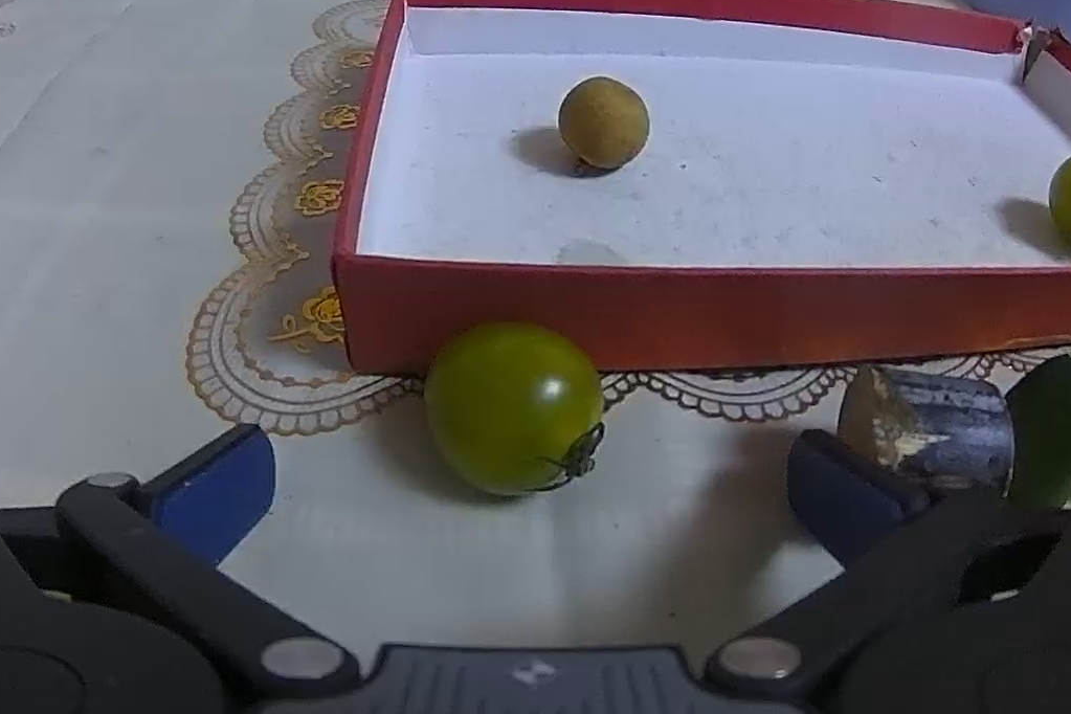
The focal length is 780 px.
Can I get the width of the green tomato at pixel column 515, row 407? In centimetres, please.

Approximately 3.3 centimetres.

Is the width of the tan round fruit at pixel column 603, row 114 above 4 centimetres? Answer yes or no.

No

Quick one: depth of the red box? In centimetres, please.

26.7 centimetres or so.

